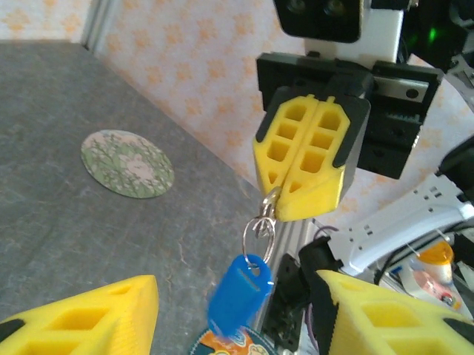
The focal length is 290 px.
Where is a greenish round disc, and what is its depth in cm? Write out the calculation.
Pixel: (121, 159)
Edges: (82, 145), (172, 183)
Apparent size = sqrt((172 - 82)^2 + (183 - 145)^2) = 98 px
Real size: about 17.7 cm
Distance from the camera = focal length * real size / apparent size = 290 * 17.7 / 98 = 52.4 cm
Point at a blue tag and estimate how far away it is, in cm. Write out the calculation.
Pixel: (241, 293)
Edges: (215, 333), (262, 259)
Apparent size = sqrt((262 - 215)^2 + (333 - 259)^2) = 88 px
Real size: about 3.8 cm
Distance from the camera = focal length * real size / apparent size = 290 * 3.8 / 88 = 12.5 cm
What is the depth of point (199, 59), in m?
0.75
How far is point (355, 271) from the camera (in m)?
0.45
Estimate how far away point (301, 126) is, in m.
0.15
